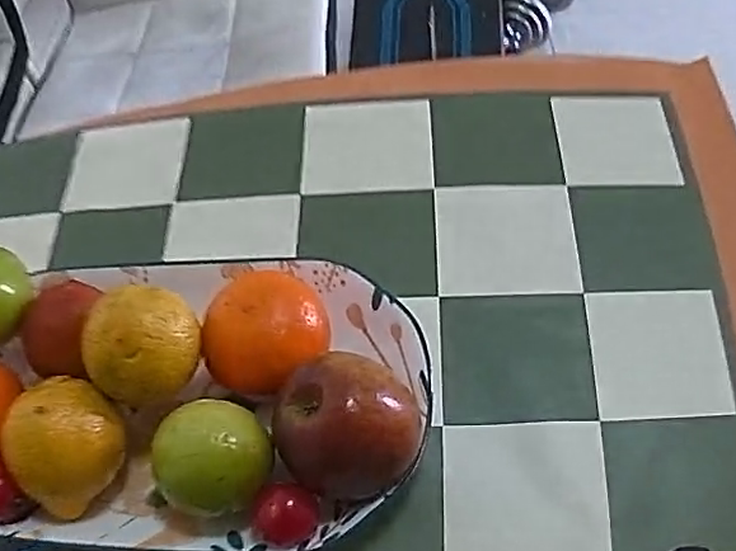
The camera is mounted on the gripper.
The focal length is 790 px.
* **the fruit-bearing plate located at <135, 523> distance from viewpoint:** 0.366 m
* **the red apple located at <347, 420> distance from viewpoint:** 0.322 m
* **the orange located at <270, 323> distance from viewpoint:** 0.365 m
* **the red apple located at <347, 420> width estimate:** 0.065 m
